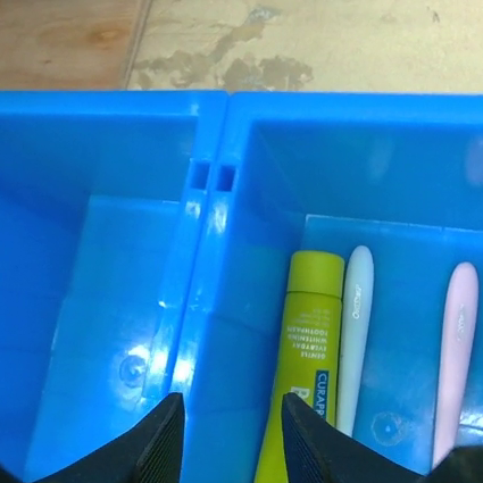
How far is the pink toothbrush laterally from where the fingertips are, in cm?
Looks like 11.7 cm right.
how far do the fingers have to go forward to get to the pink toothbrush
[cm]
Estimated 9.7 cm.
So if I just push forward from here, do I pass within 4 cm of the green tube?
Nope
